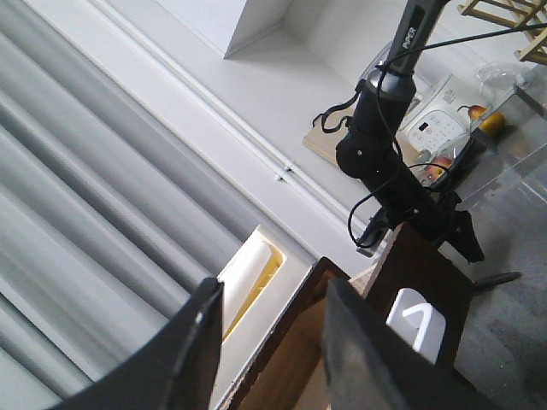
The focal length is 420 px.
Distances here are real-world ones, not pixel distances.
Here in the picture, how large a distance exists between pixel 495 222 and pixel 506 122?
484 mm

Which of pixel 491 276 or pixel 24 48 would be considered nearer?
pixel 491 276

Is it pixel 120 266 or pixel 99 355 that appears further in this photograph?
pixel 120 266

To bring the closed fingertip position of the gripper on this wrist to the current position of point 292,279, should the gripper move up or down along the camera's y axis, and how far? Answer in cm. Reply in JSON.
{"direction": "down", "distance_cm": 6.0}

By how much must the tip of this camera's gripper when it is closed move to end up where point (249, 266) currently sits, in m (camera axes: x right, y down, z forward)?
(-0.023, 0.045, 0.303)

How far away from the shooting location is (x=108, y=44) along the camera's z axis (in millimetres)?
1258

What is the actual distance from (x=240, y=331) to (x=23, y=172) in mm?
816

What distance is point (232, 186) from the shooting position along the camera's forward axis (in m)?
1.159

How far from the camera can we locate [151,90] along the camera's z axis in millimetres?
1229

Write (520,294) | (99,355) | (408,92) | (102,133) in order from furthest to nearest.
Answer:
(102,133)
(99,355)
(520,294)
(408,92)

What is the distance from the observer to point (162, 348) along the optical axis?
0.254 ft

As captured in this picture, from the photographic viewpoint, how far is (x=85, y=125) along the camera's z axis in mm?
1089

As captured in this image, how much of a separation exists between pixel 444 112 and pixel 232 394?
1.148 m

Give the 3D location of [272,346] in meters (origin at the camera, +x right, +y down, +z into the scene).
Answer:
(-0.001, 0.140, 0.374)

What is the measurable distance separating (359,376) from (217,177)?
107.9 cm

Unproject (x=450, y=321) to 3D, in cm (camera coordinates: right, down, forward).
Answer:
(13.3, 10.0, 31.9)

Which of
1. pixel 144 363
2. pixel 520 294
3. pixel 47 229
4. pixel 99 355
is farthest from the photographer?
pixel 47 229

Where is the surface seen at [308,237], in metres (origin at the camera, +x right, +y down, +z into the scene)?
(0.093, 0.132, 1.114)

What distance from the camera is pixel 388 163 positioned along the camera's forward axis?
19.94 inches

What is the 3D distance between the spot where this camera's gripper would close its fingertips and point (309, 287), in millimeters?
320

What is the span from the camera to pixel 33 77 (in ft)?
3.624

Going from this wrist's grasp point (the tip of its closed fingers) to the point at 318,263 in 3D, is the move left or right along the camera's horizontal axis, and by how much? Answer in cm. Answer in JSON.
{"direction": "right", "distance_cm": 4.8}

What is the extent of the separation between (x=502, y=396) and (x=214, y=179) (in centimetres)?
85.7

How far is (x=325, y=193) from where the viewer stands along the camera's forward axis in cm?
120.3

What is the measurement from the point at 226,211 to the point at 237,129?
27.6cm

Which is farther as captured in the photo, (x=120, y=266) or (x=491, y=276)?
(x=120, y=266)

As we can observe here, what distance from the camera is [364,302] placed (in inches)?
3.82
